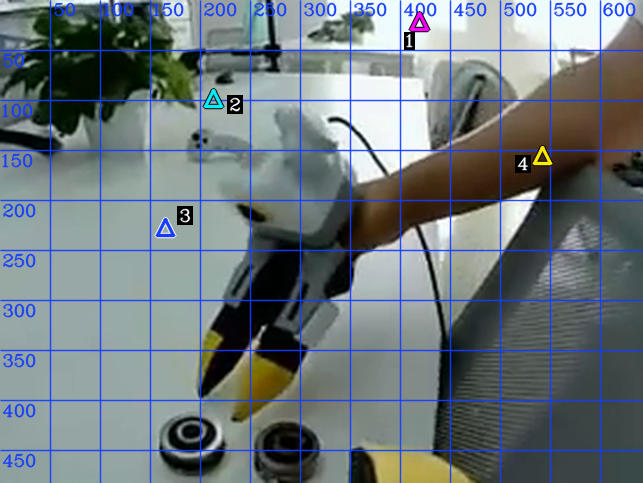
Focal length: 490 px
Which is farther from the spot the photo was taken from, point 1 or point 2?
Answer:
point 1
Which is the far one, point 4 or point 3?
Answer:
point 3
